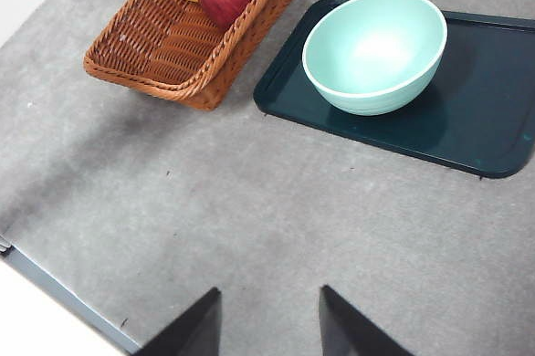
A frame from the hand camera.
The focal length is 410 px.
How far ahead of your fingertips is the dark teal tray @ <477, 122>, counting only the way the gripper faces? Answer in metres.
Answer:
About 0.243m
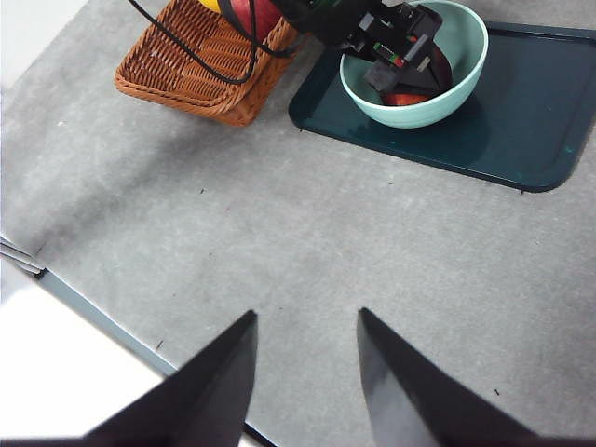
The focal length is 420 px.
How far ahead of your fingertips is the dark teal tray @ <518, 134>, counting only the way the gripper faces? Answer in metres.
Answer:
About 0.243m
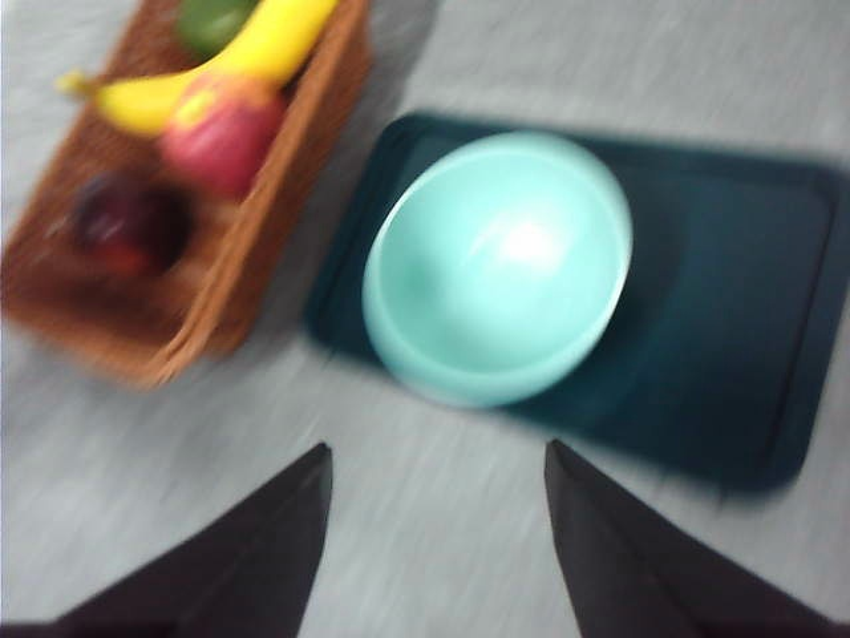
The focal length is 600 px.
How far ahead of your fingertips is the dark tray @ <700, 382>, counting only the way the gripper faces? Answer in metres.
Answer:
About 0.141m
